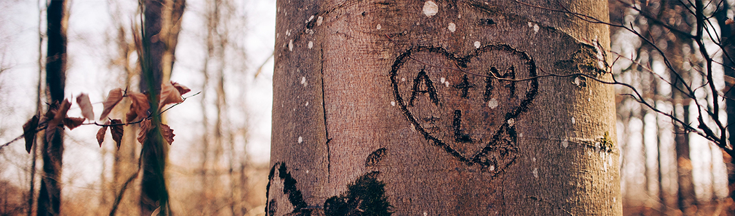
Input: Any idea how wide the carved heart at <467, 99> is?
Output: 6.6 inches.
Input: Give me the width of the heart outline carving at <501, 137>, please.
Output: 7.2 inches.
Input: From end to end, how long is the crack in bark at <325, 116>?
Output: 6.9 inches.
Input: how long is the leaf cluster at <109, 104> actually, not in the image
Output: 8.9 inches.
